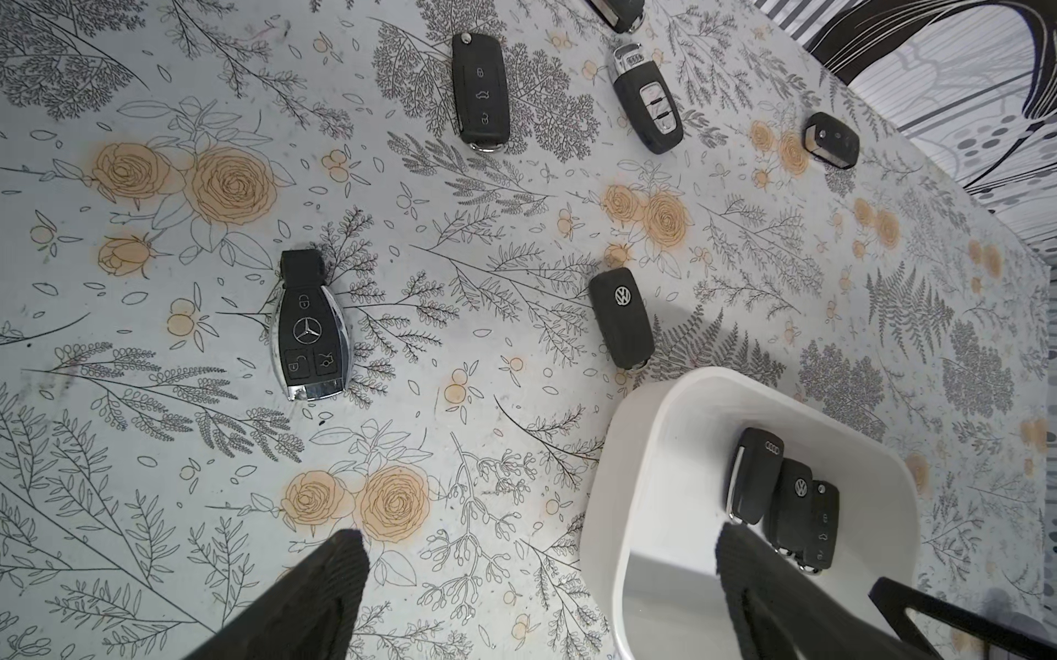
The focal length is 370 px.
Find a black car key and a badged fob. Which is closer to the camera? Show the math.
Black car key: at (479, 72), depth ≈ 23.2 cm
Badged fob: at (761, 447), depth ≈ 28.0 cm
Depths: 23.2 < 28.0
Closer to the camera: black car key
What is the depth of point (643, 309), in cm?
26.1
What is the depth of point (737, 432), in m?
0.30
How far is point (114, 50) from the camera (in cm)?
18.5
